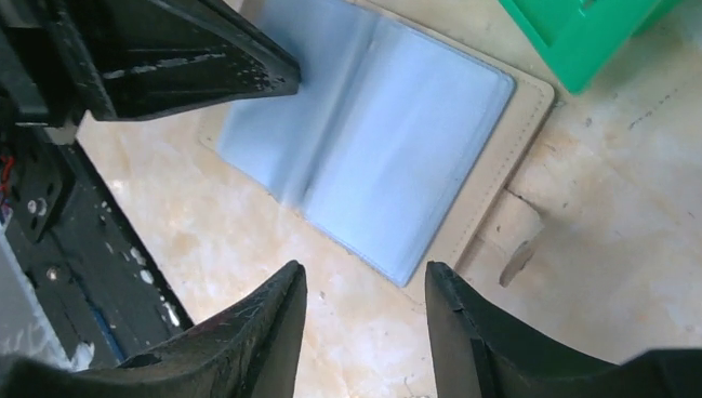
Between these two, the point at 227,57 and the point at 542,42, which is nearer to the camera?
the point at 542,42

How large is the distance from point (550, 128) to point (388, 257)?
0.274 ft

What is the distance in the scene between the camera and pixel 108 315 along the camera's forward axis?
32.7cm

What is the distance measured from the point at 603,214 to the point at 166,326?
0.26m

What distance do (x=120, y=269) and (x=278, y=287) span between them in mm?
243

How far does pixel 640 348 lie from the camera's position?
0.503 ft

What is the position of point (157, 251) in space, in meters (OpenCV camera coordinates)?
(-0.120, 0.033, 0.299)

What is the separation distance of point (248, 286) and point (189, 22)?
0.445 ft

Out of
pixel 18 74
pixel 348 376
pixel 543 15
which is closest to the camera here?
pixel 543 15

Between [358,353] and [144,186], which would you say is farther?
[144,186]

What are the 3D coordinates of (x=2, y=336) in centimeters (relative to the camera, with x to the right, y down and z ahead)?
(-29.2, 11.6, 40.6)

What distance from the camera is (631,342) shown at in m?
0.15

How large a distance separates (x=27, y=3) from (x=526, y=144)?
0.17 meters

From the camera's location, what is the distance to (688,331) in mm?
145

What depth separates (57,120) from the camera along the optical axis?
0.607 feet

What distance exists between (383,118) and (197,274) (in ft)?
0.50

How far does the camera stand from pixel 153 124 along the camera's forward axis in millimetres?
298

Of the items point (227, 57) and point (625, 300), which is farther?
point (227, 57)

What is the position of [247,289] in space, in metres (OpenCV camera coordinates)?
(-0.056, 0.049, 0.257)

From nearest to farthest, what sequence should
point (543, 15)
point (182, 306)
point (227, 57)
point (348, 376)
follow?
point (543, 15) < point (227, 57) < point (348, 376) < point (182, 306)

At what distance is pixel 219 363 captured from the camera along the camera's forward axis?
72 millimetres

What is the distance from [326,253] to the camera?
227 mm

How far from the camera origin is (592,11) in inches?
4.60
